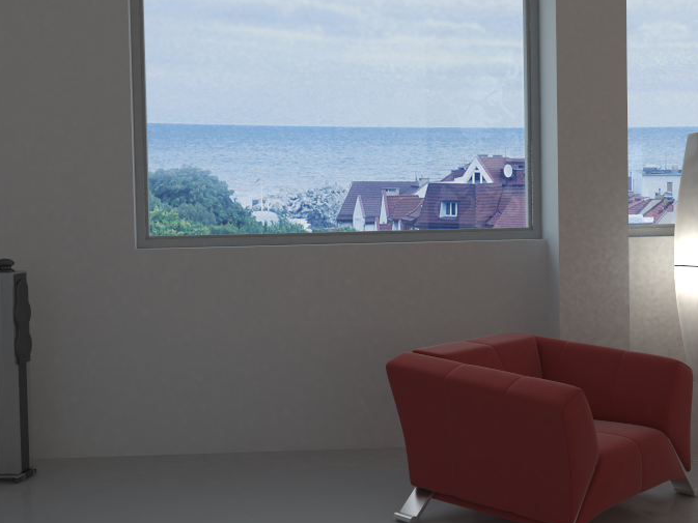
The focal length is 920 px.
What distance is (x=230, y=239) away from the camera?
538 cm

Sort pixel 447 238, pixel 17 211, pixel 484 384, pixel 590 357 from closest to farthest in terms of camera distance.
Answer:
1. pixel 484 384
2. pixel 590 357
3. pixel 17 211
4. pixel 447 238

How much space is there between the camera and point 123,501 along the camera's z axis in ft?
14.6

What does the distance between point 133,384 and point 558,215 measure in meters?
2.61

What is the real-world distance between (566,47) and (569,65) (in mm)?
106

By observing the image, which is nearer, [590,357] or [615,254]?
[590,357]

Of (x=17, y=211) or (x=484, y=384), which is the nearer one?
(x=484, y=384)

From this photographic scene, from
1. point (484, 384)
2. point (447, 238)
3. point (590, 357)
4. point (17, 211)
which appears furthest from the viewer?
point (447, 238)

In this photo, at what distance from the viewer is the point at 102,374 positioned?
206 inches

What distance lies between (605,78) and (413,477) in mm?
2529

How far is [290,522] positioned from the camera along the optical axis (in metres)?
4.17

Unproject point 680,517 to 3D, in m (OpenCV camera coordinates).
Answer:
(1.47, 1.14, 4.26)

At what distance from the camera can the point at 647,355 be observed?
4464 mm

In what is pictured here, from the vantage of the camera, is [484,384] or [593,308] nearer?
[484,384]

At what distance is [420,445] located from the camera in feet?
13.8

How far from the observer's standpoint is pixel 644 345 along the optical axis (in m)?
5.59

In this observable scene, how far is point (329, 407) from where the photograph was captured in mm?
5401

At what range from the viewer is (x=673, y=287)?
5585 mm

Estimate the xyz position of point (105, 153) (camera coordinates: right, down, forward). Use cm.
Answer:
(-140, -62, 517)

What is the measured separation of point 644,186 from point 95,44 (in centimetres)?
335

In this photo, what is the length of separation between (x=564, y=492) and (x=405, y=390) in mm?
835

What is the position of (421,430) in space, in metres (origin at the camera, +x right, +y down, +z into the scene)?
(0.32, 0.76, 4.20)

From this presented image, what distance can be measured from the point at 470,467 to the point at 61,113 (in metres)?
2.98
